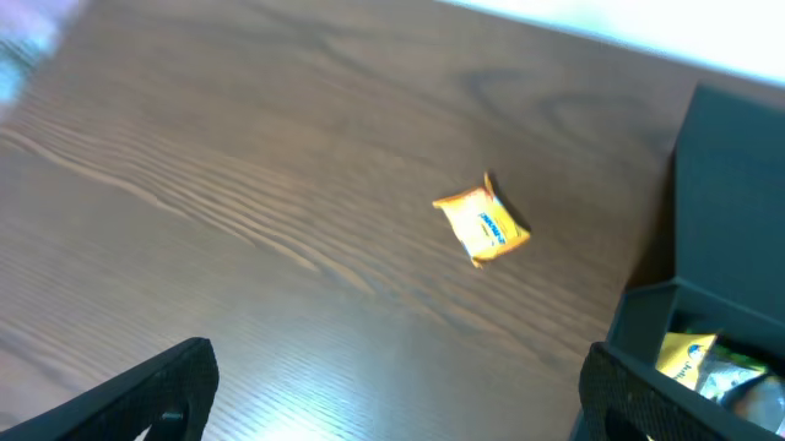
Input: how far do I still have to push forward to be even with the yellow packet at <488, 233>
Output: 24.9 centimetres
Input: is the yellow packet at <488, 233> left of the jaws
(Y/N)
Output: N
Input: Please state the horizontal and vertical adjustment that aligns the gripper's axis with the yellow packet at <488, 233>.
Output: right: 8.5 centimetres, down: 9.7 centimetres
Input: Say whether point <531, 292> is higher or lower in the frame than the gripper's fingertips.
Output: higher
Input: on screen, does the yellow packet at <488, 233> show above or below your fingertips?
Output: above
